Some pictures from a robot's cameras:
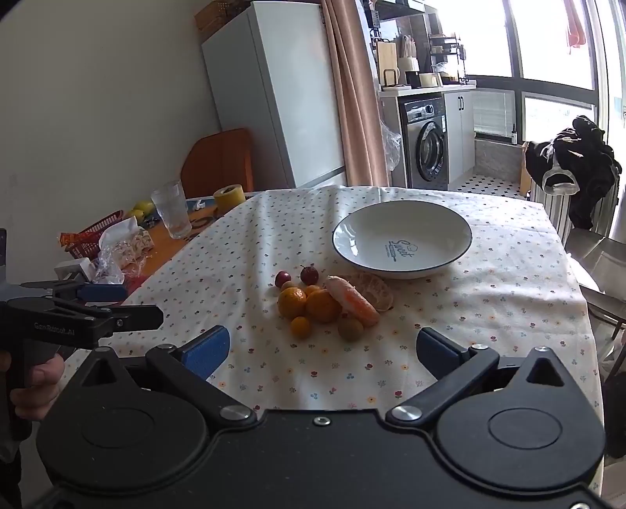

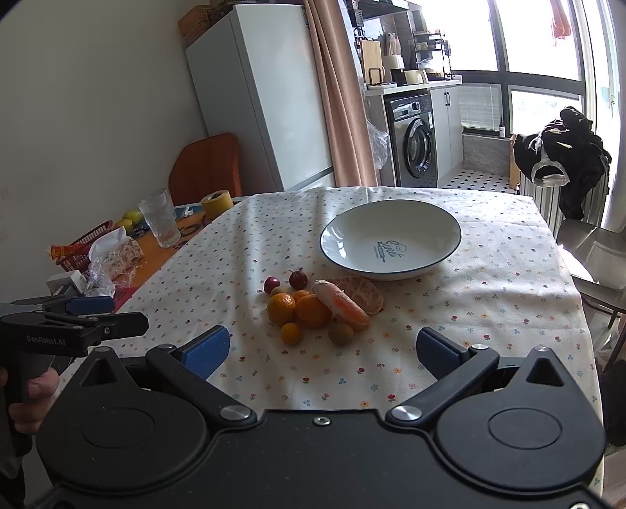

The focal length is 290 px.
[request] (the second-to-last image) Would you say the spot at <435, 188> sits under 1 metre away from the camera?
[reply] no
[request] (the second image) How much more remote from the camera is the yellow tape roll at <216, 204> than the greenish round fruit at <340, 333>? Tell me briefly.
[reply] 0.398 metres farther.
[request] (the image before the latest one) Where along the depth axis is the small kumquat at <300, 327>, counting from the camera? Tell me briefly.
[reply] Close to 0.321 metres.
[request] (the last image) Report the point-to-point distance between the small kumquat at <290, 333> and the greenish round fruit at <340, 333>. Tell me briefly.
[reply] About 0.057 metres apart.
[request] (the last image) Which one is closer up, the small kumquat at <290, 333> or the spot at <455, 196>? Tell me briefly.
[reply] It looks like the small kumquat at <290, 333> is nearer.
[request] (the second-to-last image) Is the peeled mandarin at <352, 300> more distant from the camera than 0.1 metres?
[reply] yes
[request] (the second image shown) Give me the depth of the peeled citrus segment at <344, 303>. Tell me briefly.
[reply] It's 0.305 metres away.
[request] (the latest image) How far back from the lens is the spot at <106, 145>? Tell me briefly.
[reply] Somewhere near 1.029 metres.
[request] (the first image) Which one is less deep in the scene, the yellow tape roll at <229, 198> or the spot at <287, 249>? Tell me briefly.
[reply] Going with the spot at <287, 249>.
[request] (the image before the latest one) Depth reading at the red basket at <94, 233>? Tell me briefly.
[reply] Estimated at 0.660 metres.
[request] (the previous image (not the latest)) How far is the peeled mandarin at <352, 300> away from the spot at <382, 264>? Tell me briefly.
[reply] Best guess: 0.120 metres.
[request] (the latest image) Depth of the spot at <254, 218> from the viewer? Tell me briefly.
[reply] 0.641 metres from the camera.
